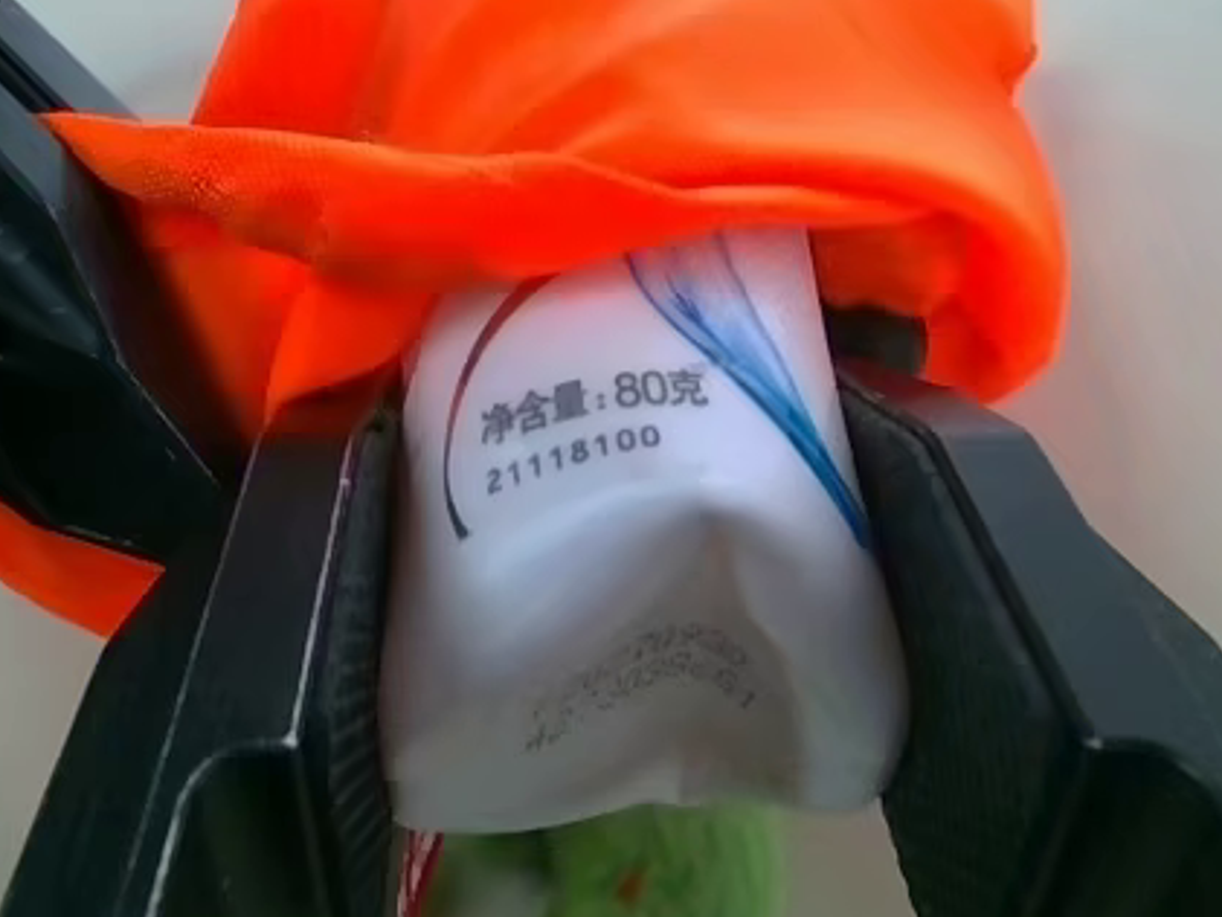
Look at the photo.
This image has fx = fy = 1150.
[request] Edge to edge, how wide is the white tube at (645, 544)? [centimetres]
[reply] 3.2 centimetres
